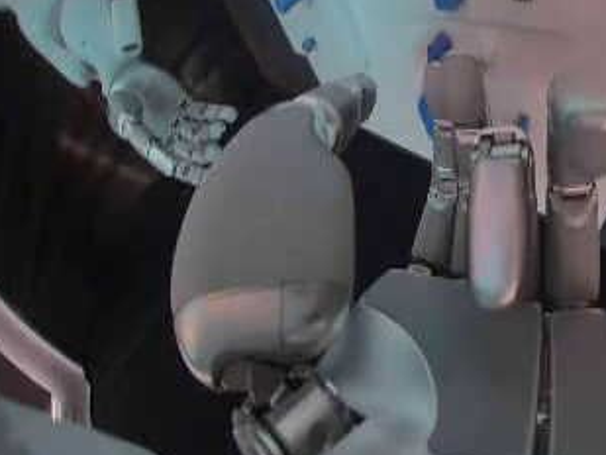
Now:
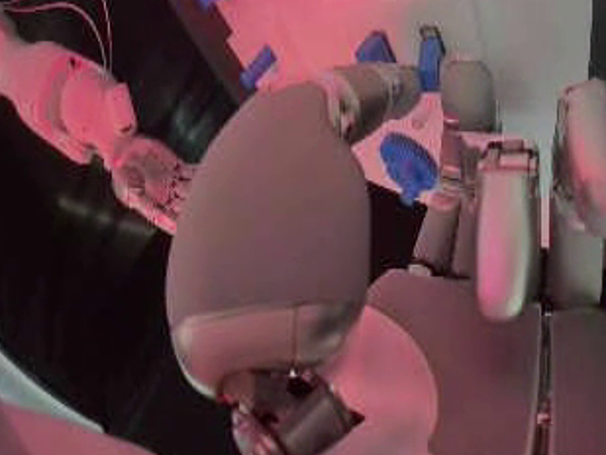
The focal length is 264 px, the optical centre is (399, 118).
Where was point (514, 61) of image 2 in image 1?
[602, 1]
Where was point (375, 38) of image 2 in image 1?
out of view
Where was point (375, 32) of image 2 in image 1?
out of view
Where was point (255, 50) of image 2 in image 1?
out of view
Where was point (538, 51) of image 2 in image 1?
out of view
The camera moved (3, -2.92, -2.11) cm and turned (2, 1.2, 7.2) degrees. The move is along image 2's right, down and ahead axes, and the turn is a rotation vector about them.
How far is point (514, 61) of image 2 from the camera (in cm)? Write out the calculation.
Same point in image 1: (602, 1)
Lens distortion: too large to triangulate
Depth by eye ≈ 12.2 cm
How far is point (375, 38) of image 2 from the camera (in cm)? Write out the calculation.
Same point in image 1: out of view, so can't triangulate
Depth by eye ≈ 14.8 cm
